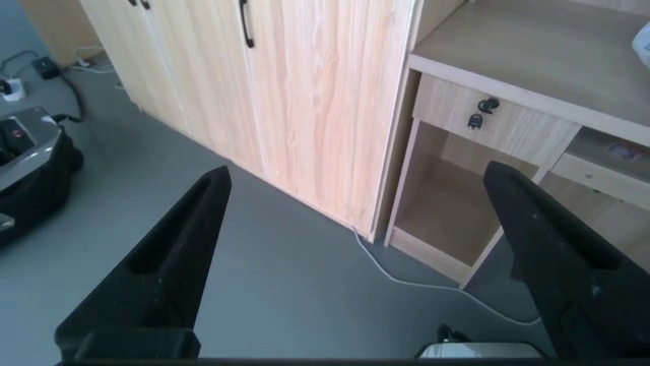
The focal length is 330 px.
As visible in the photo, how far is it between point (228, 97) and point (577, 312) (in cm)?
101.5

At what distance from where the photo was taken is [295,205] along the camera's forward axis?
122.4 cm

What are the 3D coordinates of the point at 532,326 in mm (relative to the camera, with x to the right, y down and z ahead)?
(605, 386, 959)

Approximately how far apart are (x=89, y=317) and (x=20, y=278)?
1327 millimetres

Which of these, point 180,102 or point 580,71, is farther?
point 180,102

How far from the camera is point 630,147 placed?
1.971 ft

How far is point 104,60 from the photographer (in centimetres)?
172.9

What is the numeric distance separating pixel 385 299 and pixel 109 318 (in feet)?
3.329

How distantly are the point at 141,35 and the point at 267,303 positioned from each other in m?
0.911

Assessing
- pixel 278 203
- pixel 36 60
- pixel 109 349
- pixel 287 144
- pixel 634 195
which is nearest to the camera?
pixel 109 349

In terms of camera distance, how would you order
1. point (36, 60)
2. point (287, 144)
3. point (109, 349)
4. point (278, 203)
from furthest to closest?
point (36, 60) > point (278, 203) > point (287, 144) > point (109, 349)

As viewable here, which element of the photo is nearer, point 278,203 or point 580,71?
point 580,71

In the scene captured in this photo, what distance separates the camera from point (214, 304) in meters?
0.995

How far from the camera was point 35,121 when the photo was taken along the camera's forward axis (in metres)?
1.096

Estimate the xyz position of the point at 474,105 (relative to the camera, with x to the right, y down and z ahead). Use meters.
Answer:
(0.279, -0.163, 0.611)

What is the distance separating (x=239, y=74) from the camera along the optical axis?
2.924 feet

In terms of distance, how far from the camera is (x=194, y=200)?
4.26 inches

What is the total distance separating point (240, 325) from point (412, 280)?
0.542 metres

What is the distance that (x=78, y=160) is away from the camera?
4.120 ft

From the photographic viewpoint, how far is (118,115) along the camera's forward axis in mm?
1480

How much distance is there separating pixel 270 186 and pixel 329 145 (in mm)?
464

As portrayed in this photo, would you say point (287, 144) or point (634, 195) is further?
point (287, 144)

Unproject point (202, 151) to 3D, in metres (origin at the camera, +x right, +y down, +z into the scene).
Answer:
(-0.494, -0.167, 1.344)
